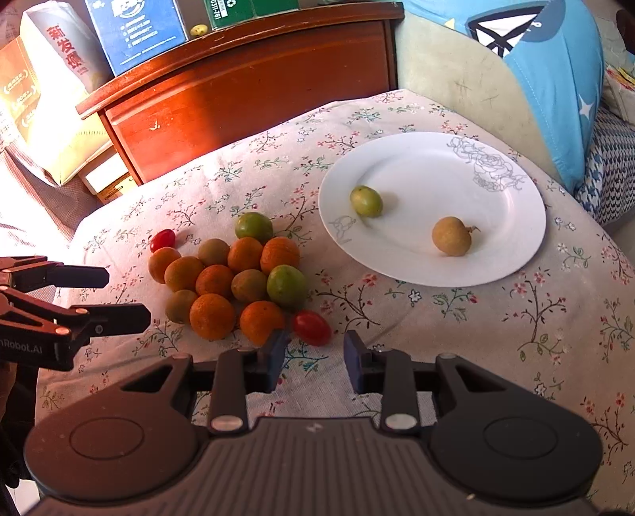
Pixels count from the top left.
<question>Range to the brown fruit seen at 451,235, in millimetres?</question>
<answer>The camera is 184 mm from the brown fruit seen at 451,235.</answer>
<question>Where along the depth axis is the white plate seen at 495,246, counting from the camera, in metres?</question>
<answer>The depth is 0.19 m.</answer>
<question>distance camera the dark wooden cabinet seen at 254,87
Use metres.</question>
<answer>Estimated at 0.35 m.</answer>
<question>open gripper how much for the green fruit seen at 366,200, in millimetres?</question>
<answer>Looks like 25 mm.</answer>
